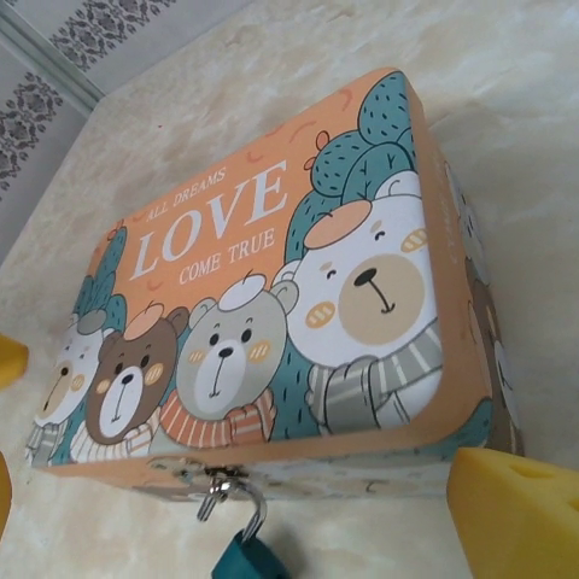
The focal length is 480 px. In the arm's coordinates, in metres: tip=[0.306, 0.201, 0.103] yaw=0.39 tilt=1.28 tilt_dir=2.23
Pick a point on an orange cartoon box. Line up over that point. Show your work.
Orange cartoon box: pixel (284, 325)
Where the gripper would land: (427, 559)
Offset right in the image ≈ 0.003 m
Offset up in the image ≈ 0.047 m
Image right, in the arm's axes = (cos(yaw), sin(yaw)) = (cos(0.39), sin(0.39)) = (0.925, 0.380)
Image up, in the arm's axes = (-sin(yaw), cos(yaw)) = (-0.380, 0.925)
Move = offset right * image right + offset up * image up = 0.003 * (0.925, 0.380) + 0.047 * (-0.380, 0.925) = (-0.015, 0.045) m
Target = tip + move = (0.306, 0.201) + (-0.015, 0.045) = (0.291, 0.246) m
Distance to move = sqrt((-0.015)^2 + 0.045^2) = 0.047 m
Lined up to begin with (within 0.02 m)? 0.047 >= 0.02, so no
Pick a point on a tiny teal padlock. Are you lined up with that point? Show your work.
Tiny teal padlock: pixel (246, 560)
Where the gripper would land: (427, 559)
Offset right in the image ≈ -0.053 m
Offset up in the image ≈ 0.005 m
Image right, in the arm's axes = (cos(yaw), sin(yaw)) = (cos(0.39), sin(0.39)) = (0.925, 0.380)
Image up, in the arm's axes = (-sin(yaw), cos(yaw)) = (-0.380, 0.925)
Move = offset right * image right + offset up * image up = -0.053 * (0.925, 0.380) + 0.005 * (-0.380, 0.925) = (-0.051, -0.016) m
Target = tip + move = (0.306, 0.201) + (-0.051, -0.016) = (0.255, 0.185) m
Distance to move = sqrt((-0.051)^2 + (-0.016)^2) = 0.053 m
Lined up (within 0.02 m)? 0.053 >= 0.02, so no
